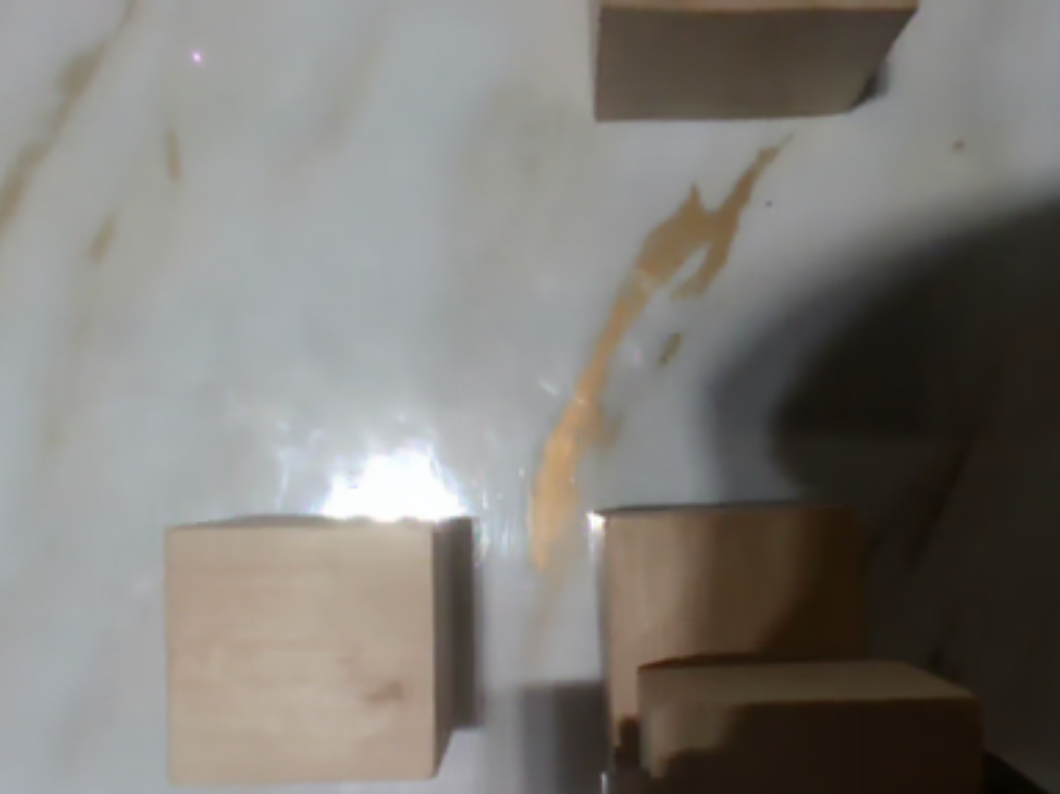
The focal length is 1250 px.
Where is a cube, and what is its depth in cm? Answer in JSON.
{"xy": [731, 589], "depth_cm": 23.2}
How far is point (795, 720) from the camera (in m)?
0.174
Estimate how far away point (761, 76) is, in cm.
25.8
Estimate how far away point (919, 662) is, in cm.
28.9
